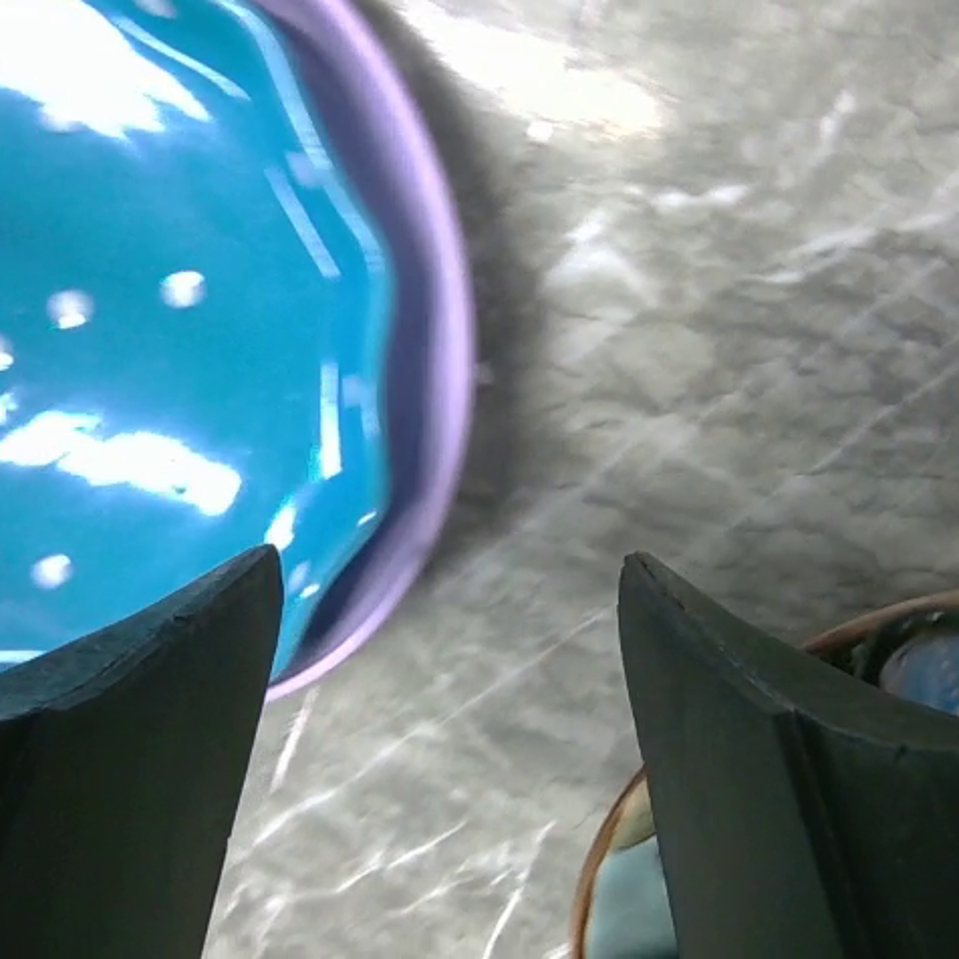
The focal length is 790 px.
Operator: Does the direction the gripper faces take it within 3 centimeters of the blue dotted plate at 101,285? Reply YES or NO.
Robot: NO
Operator: Would lining up on the purple plate at 369,113 mean heading right? Reply YES or NO.
Robot: NO
